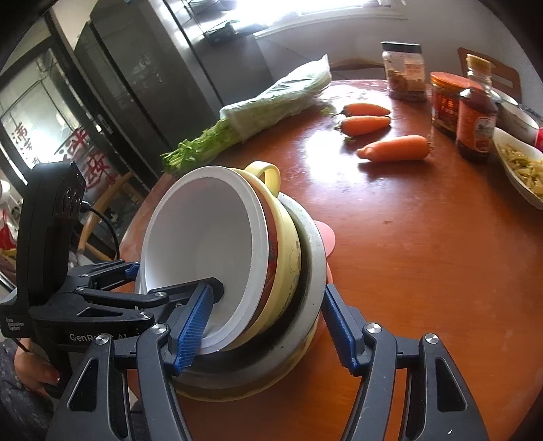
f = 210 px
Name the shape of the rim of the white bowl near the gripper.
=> Round
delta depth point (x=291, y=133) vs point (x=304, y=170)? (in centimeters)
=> 7.8 cm.
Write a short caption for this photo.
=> Gripper beside stacked bowls on a wooden table
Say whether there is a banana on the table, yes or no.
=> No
